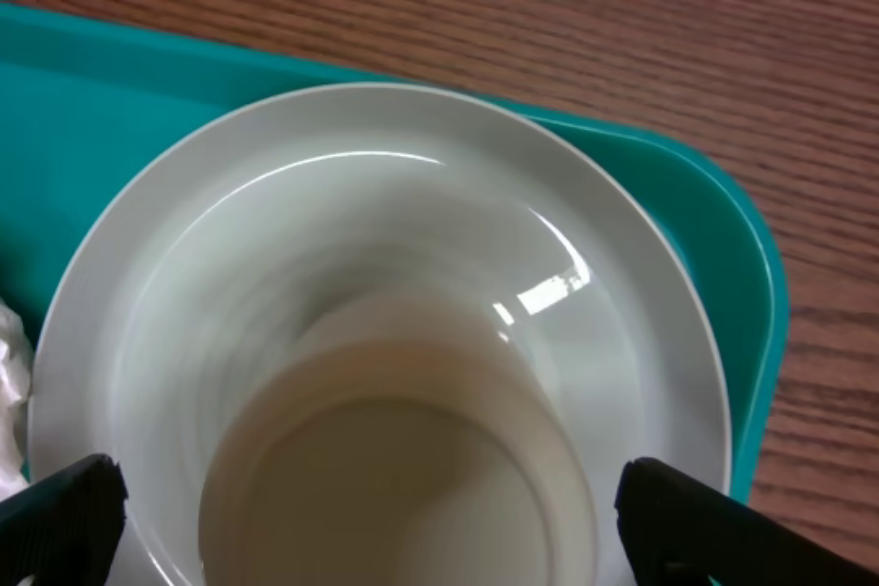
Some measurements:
horizontal and vertical TCP correction for the white bowl at <354, 189> (mm; count left and down as positive): [5, -34]
the white bowl at <354, 189> distance along gripper axis (mm): 82
